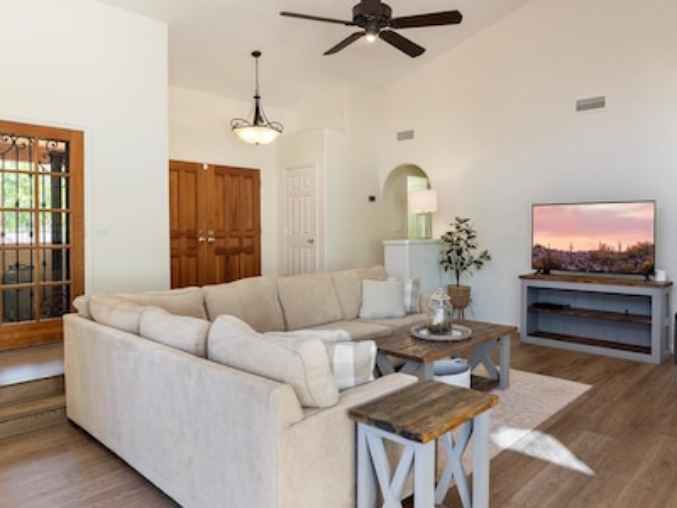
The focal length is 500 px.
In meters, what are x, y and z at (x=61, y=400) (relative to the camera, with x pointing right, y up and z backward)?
(-1.85, -0.99, -3.71)

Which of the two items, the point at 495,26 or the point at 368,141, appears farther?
the point at 368,141

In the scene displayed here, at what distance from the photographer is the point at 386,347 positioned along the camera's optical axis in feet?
11.5

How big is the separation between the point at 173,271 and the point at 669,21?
6311mm

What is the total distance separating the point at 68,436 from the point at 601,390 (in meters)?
3.84

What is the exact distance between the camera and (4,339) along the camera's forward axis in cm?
463

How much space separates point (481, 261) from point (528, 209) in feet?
3.09

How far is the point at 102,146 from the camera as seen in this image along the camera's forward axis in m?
4.95

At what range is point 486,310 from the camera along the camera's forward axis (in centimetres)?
633

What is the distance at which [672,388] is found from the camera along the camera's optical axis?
12.6 ft

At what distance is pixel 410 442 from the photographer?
1.78 meters

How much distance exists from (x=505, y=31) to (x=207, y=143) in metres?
4.08

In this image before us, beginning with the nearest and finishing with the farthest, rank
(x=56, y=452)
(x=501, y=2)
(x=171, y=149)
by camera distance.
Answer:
(x=56, y=452) < (x=501, y=2) < (x=171, y=149)

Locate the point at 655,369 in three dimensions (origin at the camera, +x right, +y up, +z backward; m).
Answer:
(2.93, -1.07, -4.35)

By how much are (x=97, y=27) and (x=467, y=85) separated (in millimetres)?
4151

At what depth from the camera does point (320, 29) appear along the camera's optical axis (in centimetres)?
561

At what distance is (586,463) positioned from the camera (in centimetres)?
271

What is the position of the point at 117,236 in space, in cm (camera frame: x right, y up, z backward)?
(-207, 18, -508)

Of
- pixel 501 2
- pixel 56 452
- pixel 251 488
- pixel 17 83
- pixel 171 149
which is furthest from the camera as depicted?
pixel 171 149

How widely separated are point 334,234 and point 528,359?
10.2ft

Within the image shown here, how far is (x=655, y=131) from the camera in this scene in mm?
4825

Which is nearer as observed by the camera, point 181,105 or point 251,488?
point 251,488
